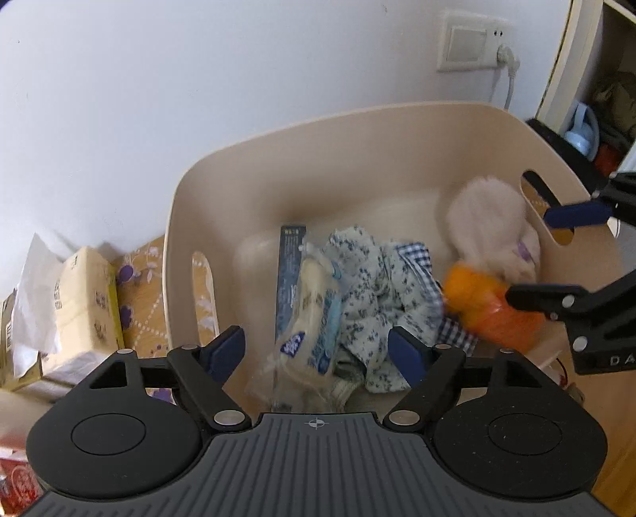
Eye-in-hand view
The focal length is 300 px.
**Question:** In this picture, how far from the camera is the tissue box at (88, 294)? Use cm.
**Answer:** 21.5

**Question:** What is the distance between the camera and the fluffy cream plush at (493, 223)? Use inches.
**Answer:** 8.7

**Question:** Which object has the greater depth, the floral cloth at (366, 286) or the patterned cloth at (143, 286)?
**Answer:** patterned cloth

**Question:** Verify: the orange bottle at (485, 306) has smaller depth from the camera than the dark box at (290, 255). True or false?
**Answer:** True

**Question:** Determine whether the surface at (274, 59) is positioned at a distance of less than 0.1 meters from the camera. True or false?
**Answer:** False

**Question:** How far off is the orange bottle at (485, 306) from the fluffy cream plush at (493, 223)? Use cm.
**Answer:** 8.2

